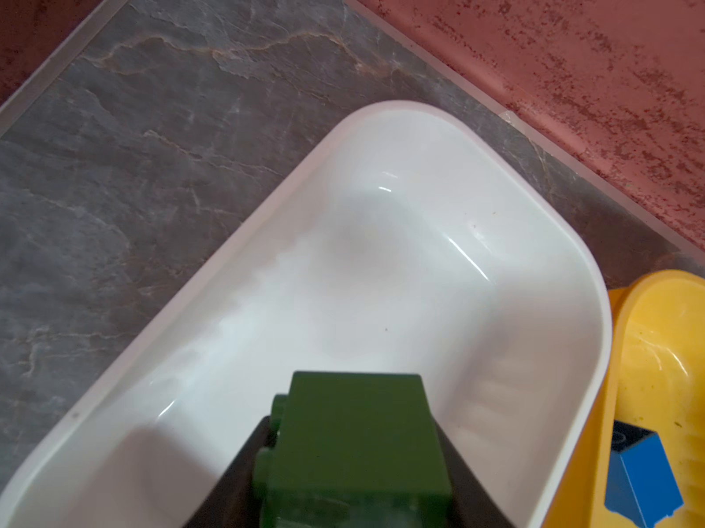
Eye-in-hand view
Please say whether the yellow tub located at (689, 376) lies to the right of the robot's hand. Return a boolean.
True
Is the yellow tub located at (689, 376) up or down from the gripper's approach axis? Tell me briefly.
It's down in the gripper's frame.
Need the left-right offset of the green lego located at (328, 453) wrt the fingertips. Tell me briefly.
Roughly 0.4 cm left.
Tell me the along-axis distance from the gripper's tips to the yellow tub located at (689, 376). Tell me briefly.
9.7 cm more.
